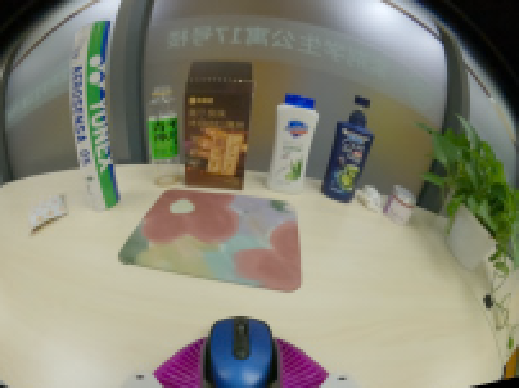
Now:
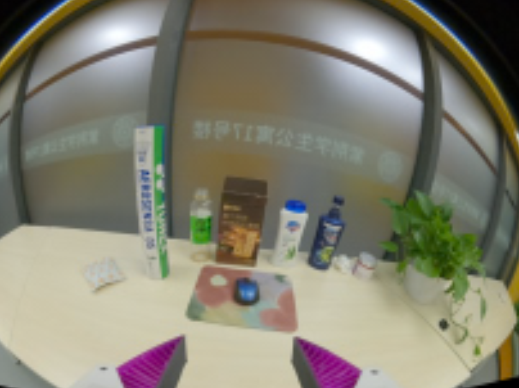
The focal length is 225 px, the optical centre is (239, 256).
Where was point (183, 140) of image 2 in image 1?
[156, 52]
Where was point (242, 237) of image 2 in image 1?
[220, 144]
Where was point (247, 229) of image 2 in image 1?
[227, 131]
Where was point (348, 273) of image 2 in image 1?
[378, 211]
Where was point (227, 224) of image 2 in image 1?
[196, 126]
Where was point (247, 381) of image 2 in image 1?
hidden
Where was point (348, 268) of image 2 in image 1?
[377, 204]
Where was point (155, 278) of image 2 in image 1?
[99, 209]
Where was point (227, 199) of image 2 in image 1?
[194, 89]
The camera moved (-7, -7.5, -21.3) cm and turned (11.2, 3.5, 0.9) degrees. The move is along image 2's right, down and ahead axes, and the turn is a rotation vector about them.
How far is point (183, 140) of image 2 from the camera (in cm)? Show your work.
Match in image 1: (156, 52)
Lens distortion: too large to triangulate
Depth ~ 66.7 cm
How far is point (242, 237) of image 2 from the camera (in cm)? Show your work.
Match in image 1: (220, 144)
Lens distortion: too large to triangulate
Depth ~ 61.3 cm
